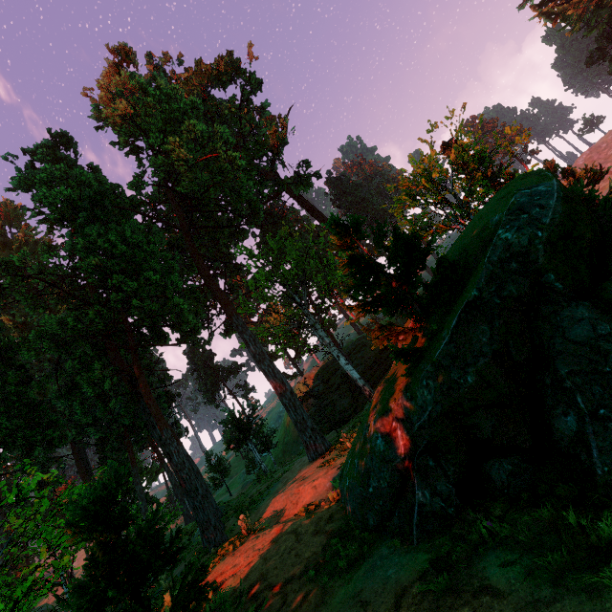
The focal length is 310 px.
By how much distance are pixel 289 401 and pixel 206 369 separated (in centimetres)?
3957

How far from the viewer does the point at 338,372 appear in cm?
3731

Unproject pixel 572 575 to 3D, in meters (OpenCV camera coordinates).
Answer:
(2.64, 2.67, 3.04)

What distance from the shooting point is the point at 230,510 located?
2028cm

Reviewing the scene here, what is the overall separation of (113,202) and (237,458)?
5411 centimetres

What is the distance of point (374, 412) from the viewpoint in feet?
24.8

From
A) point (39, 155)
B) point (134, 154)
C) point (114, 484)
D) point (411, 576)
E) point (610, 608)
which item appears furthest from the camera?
point (134, 154)

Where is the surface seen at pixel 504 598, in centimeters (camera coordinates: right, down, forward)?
(207, 305, 320)

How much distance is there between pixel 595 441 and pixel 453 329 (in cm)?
228

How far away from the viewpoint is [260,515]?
14359 millimetres

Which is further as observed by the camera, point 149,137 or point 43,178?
point 149,137

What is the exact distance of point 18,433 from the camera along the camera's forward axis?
1828 cm

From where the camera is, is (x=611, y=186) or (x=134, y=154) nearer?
(x=611, y=186)

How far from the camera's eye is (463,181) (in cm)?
1429

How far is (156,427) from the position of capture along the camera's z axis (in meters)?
18.4

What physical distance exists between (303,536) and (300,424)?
10.0 meters

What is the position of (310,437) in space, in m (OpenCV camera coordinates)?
(0.26, 7.79, 18.14)

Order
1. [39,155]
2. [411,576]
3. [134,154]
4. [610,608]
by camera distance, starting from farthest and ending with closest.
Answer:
1. [134,154]
2. [39,155]
3. [411,576]
4. [610,608]

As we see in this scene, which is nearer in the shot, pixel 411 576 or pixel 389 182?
pixel 411 576

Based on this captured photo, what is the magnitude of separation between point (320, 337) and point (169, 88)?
25347mm

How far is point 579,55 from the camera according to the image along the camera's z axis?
242 feet

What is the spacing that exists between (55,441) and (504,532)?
2451 centimetres

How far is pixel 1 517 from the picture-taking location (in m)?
41.3
